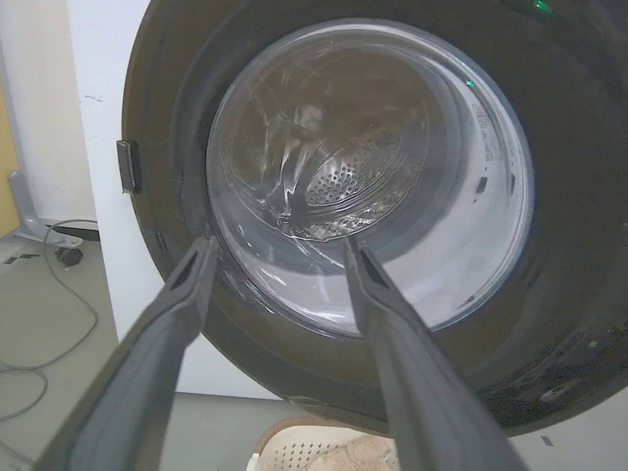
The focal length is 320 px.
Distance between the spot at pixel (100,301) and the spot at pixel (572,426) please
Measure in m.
The distance is about 1.121 metres.
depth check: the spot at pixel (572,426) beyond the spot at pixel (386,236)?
yes
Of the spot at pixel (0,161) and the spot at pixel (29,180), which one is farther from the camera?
The spot at pixel (29,180).
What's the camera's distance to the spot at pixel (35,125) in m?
Its depth is about 0.803 metres.
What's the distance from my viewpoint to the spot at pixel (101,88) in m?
Approximately 0.322 metres.
